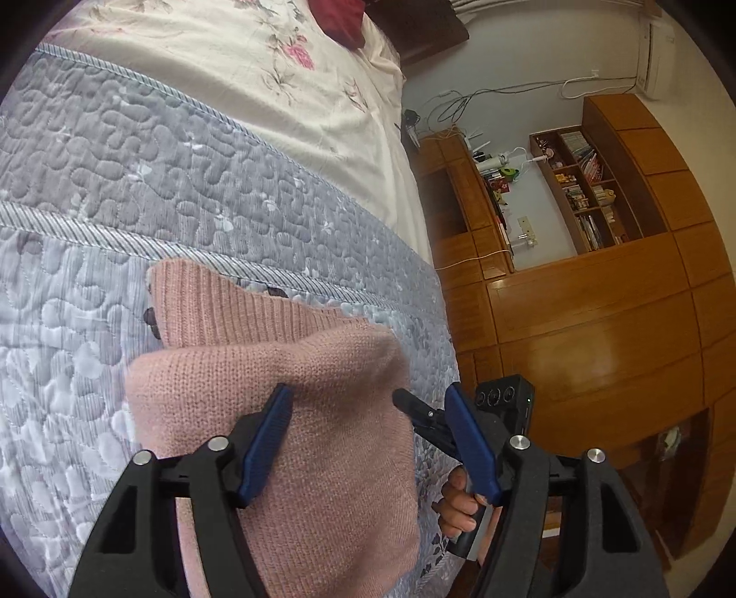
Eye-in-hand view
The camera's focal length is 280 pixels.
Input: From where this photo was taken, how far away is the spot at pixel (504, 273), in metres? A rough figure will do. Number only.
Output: 1.47
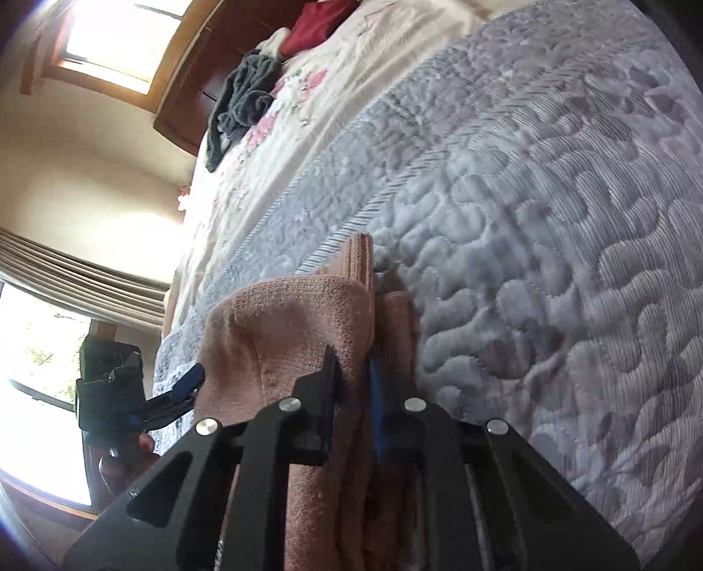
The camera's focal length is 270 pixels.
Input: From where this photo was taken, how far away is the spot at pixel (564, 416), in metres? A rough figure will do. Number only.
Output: 0.08
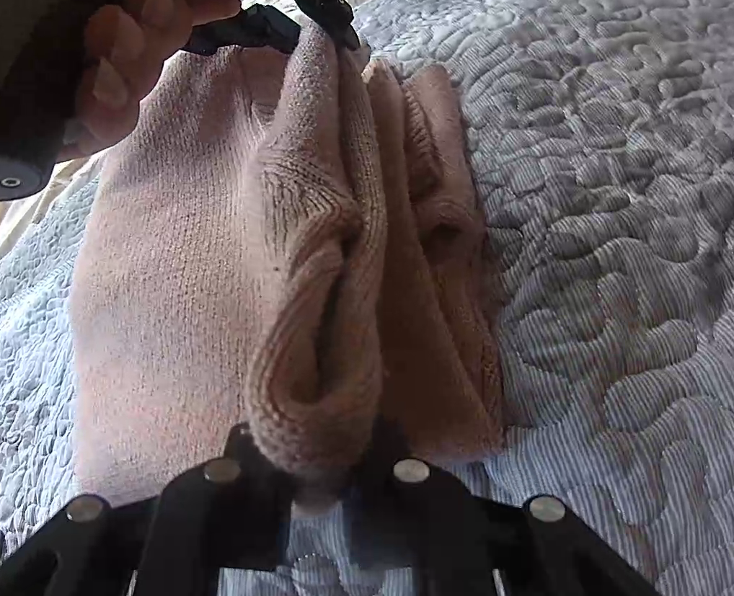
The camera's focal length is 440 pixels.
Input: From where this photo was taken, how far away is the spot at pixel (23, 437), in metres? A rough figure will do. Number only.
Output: 0.31
